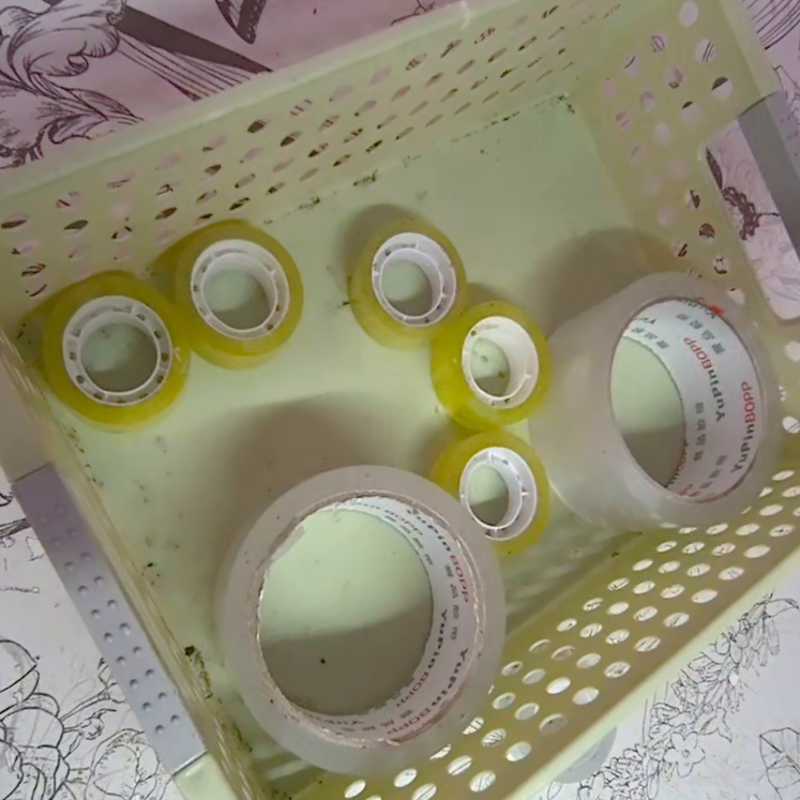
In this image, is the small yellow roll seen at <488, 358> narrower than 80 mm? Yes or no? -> yes
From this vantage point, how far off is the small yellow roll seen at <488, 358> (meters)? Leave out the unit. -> 0.31
